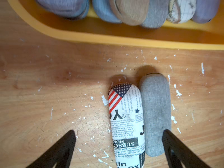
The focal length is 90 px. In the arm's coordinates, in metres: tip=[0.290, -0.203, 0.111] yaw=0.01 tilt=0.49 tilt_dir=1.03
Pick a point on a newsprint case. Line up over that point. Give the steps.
Newsprint case: at (125, 123)
Where the gripper would land: (104, 106)
Gap right in the picture ≈ 0.031 m
Gap up in the picture ≈ -0.020 m
Picture right, in the arm's axes = (cos(yaw), sin(yaw)) = (cos(0.01), sin(0.01)) = (1.000, 0.010)
Picture up, in the arm's axes = (-sin(yaw), cos(yaw)) = (-0.010, 1.000)
Move = gap right × picture right + gap up × picture up = 0.031 × (1.000, 0.010) + (-0.020) × (-0.010, 1.000) = (0.031, -0.020) m
Target = tip + move = (0.290, -0.203) + (0.031, -0.020) = (0.321, -0.223) m
Length of the move = √(0.031² + (-0.020)²) = 0.037 m
Lined up before moving (within 0.02 m)? 0.037 ≥ 0.02, so no
